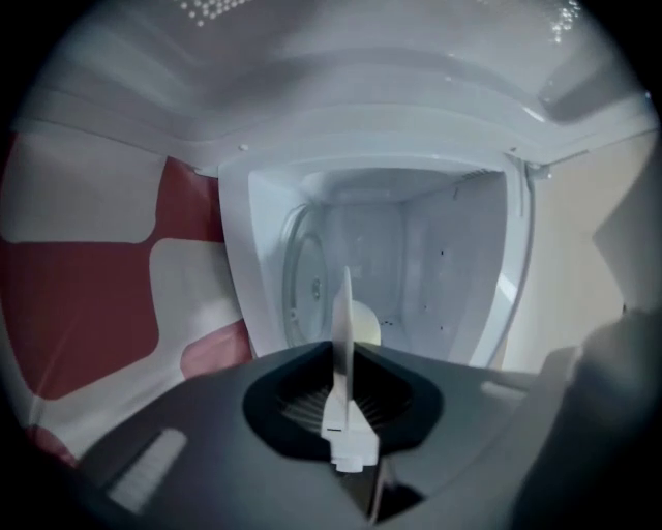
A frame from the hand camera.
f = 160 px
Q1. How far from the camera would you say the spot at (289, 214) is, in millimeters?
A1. 145 millimeters

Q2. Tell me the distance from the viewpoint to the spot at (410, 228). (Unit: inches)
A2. 11.5 inches

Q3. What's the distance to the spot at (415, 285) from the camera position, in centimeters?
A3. 29.3 centimeters

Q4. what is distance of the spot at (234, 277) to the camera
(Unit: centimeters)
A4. 10.5 centimeters

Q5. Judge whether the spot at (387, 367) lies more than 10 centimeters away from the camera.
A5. no

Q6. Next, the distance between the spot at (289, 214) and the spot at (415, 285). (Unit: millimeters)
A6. 272 millimeters

